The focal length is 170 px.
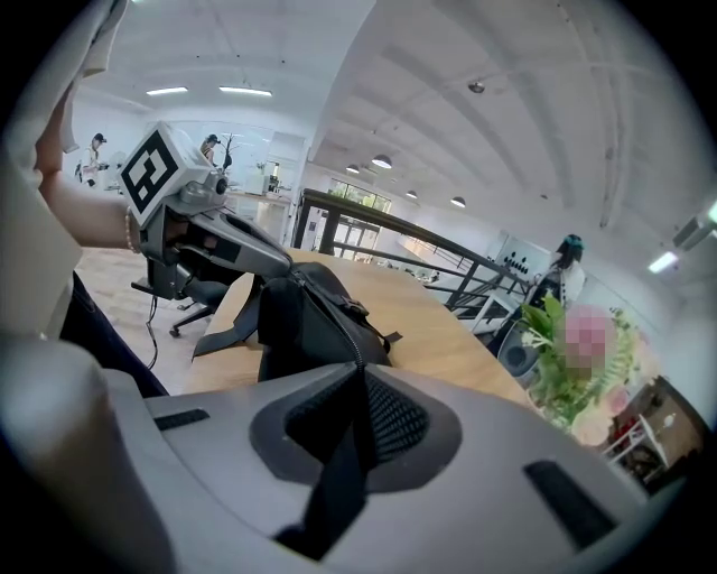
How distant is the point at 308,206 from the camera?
0.750 m

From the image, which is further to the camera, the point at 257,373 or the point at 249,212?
the point at 249,212

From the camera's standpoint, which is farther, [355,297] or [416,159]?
[416,159]

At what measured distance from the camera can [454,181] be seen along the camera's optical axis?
4.924 m

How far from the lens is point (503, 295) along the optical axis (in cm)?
173.5

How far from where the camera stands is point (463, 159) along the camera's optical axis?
373.9 cm

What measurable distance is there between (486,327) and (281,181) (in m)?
5.979

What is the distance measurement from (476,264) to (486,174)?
472.1 cm

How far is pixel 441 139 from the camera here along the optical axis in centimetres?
332.1

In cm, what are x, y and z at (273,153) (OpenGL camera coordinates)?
(-240.4, 358.3, -370.9)

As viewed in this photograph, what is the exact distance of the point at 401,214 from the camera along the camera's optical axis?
6.545 m

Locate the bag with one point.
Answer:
(308, 320)

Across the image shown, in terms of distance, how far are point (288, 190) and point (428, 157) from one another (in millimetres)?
4337

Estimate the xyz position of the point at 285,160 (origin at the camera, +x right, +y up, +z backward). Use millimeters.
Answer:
(-2137, 3436, -3951)

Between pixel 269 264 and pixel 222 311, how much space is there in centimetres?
25.2

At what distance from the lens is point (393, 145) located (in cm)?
416.0

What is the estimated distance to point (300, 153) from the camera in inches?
155.98

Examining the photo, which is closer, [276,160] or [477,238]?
[276,160]
